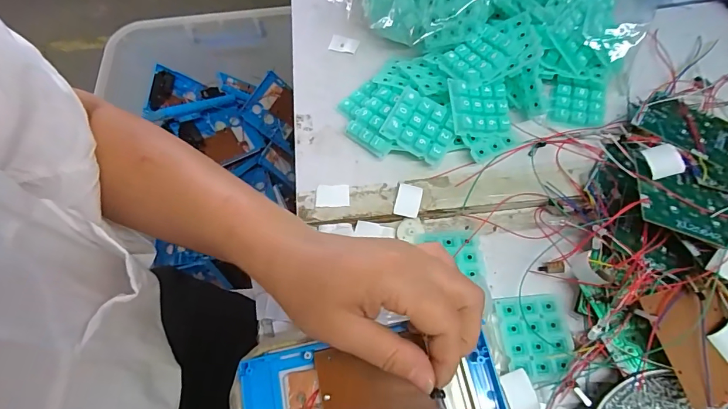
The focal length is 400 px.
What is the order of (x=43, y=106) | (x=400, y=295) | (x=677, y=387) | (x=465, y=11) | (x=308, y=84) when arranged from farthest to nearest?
(x=308, y=84), (x=465, y=11), (x=677, y=387), (x=43, y=106), (x=400, y=295)

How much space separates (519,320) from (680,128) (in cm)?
22.2

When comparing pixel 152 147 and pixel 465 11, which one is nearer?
pixel 152 147

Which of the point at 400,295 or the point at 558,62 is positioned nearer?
the point at 400,295

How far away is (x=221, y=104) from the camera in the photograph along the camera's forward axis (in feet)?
2.919

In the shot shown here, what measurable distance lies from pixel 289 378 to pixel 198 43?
0.887 meters

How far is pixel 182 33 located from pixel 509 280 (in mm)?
908

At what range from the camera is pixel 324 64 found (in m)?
0.414

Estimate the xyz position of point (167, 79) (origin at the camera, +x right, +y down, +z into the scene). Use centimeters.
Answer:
(-46.8, -29.7, 95.3)

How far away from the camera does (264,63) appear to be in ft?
3.178

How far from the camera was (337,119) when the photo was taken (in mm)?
380

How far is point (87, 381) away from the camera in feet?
0.715

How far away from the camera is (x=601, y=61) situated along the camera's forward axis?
14.28 inches

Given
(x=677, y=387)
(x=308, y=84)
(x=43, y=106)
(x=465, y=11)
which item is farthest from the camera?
(x=308, y=84)

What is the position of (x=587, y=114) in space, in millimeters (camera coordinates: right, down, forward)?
(203, -82, 363)

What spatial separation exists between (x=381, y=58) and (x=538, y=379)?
31.7 cm

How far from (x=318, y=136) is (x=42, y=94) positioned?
20.2 cm

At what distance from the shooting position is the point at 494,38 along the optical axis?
13.65 inches

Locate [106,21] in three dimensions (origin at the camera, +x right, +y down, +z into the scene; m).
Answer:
(-1.062, -0.753, 1.650)

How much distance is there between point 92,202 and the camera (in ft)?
0.887

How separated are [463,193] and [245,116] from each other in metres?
0.702

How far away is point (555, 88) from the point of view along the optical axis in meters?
0.380

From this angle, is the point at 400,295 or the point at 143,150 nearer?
the point at 400,295
